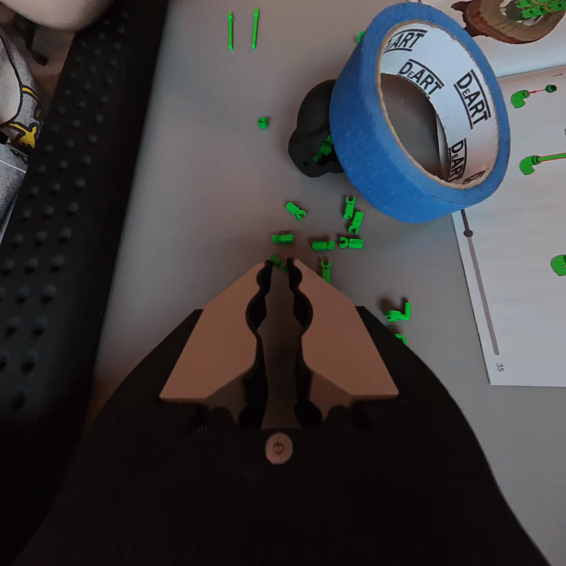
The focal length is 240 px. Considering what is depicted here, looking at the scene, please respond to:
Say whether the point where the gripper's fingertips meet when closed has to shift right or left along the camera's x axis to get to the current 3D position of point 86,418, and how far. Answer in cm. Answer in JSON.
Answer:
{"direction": "left", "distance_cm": 12.7}

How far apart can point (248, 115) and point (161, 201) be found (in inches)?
3.97

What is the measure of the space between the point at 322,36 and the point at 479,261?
0.23 metres

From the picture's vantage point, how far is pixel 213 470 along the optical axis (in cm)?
4.7

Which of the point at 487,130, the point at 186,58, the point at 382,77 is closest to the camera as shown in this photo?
the point at 487,130

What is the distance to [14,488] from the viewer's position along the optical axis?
132 millimetres

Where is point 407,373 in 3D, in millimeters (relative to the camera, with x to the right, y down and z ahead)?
(37, 27, 70)

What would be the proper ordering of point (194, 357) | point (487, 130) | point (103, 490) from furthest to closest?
point (487, 130) > point (194, 357) > point (103, 490)

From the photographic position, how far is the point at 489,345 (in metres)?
0.12

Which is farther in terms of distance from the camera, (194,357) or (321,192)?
(321,192)

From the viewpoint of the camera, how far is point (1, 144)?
20.9 centimetres

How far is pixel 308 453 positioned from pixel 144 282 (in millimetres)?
167

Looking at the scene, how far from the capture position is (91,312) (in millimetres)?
163

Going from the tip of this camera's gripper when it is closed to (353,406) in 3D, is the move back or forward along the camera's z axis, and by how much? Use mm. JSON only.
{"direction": "back", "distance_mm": 90}

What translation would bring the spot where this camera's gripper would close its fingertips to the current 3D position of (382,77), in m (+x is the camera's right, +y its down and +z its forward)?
(0.077, -0.142, 0.026)

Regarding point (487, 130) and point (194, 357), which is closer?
point (194, 357)

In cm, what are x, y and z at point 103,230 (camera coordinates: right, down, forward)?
(-13.4, -3.9, 17.7)

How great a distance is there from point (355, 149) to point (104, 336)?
0.20 meters

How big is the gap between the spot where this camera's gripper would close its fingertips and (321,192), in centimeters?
5.8

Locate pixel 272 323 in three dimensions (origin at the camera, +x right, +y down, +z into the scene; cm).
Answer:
(-0.7, 2.5, 14.8)

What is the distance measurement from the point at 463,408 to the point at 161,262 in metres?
0.20

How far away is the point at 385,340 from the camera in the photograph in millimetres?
81

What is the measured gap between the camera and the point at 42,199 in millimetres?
187

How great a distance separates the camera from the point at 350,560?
0.04 m

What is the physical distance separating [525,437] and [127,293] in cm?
24.3

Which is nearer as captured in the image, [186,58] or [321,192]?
[321,192]

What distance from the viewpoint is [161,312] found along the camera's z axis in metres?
0.16
